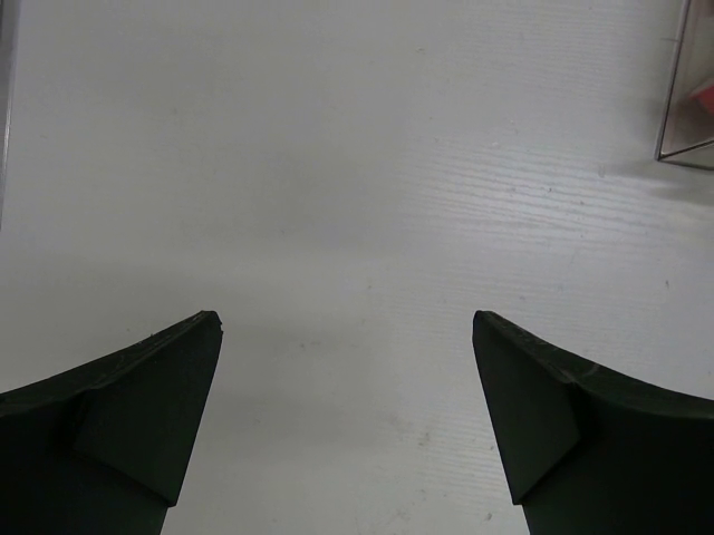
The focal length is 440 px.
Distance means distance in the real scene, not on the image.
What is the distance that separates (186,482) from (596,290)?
0.285 metres

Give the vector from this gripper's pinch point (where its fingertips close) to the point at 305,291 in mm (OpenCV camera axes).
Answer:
(-28, -5, 121)

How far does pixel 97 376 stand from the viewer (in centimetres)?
9.0

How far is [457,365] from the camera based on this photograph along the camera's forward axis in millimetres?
271

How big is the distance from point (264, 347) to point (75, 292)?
125 mm

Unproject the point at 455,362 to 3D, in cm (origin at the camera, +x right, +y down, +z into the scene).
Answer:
(5.9, 5.5, 27.1)

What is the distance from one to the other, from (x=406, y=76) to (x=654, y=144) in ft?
0.514

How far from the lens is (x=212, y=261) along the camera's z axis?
27.0 centimetres

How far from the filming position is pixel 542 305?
0.882 ft

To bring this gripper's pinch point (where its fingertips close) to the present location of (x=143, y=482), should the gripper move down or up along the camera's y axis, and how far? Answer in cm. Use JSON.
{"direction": "down", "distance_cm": 3.2}

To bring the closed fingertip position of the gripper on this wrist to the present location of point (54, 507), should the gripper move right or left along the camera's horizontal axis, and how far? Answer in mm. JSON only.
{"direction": "left", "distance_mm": 45}

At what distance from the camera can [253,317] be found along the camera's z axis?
0.891 feet

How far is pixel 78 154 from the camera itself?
0.269 m

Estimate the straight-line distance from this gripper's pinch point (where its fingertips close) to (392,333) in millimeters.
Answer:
126

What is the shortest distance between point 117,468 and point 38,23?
0.984 feet

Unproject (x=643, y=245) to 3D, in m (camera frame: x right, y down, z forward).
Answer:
(0.174, -0.017, 0.266)

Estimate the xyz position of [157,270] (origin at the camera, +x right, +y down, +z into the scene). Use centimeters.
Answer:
(-12.6, -0.2, 27.1)

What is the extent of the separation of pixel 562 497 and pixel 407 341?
18.5cm

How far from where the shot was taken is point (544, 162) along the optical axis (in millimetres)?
265

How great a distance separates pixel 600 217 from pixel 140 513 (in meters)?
0.274

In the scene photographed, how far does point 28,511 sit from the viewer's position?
6.8cm

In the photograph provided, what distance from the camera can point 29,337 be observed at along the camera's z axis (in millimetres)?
274
